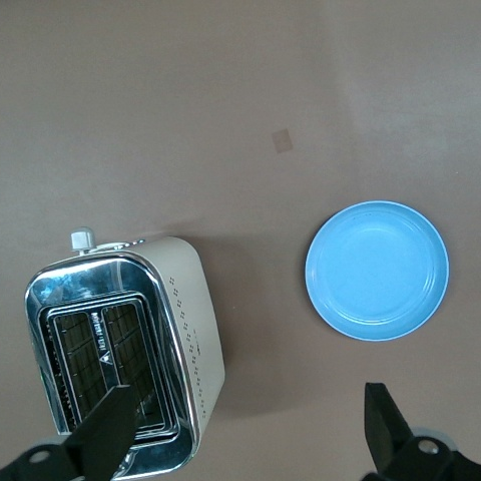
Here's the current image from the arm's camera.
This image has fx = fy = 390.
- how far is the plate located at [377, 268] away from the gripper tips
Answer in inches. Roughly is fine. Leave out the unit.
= 16
